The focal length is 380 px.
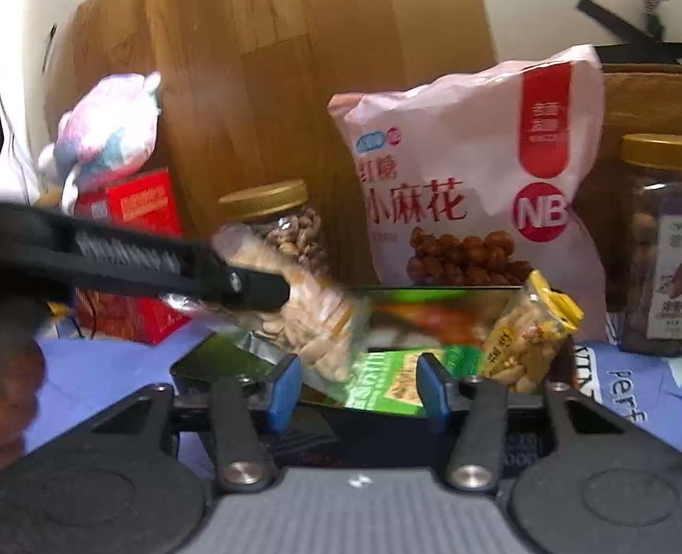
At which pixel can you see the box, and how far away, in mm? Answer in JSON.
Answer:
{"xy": [200, 368], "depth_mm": 200}

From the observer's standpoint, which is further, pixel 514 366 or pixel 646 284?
pixel 646 284

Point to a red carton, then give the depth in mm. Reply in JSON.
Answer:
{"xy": [151, 206], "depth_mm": 419}

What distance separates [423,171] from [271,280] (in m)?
0.18

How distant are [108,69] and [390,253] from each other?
0.51m

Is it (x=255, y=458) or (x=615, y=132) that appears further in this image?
(x=615, y=132)

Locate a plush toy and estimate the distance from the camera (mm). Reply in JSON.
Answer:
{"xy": [106, 129], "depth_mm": 352}

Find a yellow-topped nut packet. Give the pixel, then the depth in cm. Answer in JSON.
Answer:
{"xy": [529, 337], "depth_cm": 17.2}

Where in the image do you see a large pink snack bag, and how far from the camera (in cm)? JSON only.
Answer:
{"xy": [477, 186], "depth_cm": 26.7}

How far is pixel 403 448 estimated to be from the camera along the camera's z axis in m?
0.14

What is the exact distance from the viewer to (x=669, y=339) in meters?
0.22

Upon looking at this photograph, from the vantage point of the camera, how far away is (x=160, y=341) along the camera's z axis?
0.43 meters

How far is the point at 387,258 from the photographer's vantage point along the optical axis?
1.115 ft

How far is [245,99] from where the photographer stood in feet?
1.29

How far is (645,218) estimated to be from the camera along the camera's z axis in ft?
0.68

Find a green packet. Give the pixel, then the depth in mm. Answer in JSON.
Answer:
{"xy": [394, 384], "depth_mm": 177}

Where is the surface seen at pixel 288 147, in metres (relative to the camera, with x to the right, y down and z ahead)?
(-0.057, -0.139, 0.400)

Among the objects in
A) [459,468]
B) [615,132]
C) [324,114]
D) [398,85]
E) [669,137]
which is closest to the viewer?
[459,468]

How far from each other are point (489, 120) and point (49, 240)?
0.28 metres

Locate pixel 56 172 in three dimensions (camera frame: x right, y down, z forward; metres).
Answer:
(-0.376, -0.134, 0.396)

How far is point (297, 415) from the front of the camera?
0.16m

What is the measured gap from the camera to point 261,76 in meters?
0.38

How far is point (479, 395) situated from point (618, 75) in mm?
324
